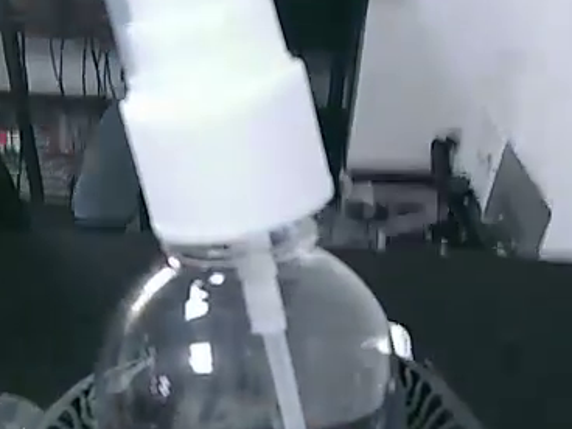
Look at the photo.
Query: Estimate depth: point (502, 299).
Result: 0.445m
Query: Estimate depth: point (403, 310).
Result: 0.435m
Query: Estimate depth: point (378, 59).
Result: 1.868m
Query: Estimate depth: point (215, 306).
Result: 0.093m
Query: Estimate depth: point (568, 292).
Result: 0.450m
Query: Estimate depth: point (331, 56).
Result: 1.932m
